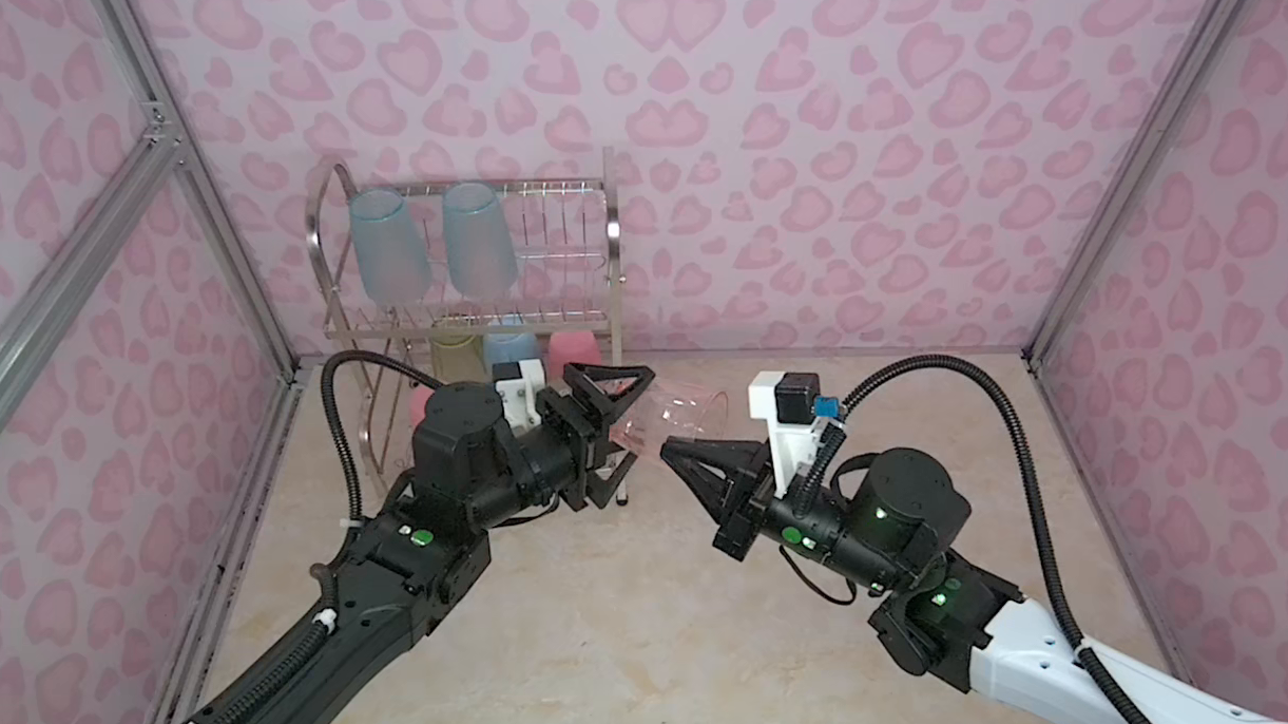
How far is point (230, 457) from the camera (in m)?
1.12
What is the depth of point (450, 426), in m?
0.56
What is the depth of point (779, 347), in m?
1.26
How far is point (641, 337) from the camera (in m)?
1.25
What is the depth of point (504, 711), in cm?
88.6
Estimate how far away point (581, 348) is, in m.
1.03
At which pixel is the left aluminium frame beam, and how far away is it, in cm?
(158, 147), 90.7 cm
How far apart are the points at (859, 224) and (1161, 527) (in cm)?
55.3
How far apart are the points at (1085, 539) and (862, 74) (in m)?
0.66
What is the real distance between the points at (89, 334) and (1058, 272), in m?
1.26
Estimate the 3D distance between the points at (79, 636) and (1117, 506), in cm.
128.5
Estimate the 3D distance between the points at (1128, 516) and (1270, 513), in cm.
23.7
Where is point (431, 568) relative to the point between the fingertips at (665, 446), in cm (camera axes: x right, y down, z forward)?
-16.8, 8.1, -11.4
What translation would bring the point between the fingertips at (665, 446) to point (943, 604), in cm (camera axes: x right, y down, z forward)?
19.4, 11.0, -9.8
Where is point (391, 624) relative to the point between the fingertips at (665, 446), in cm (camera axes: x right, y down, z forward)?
-18.8, 11.3, -14.1
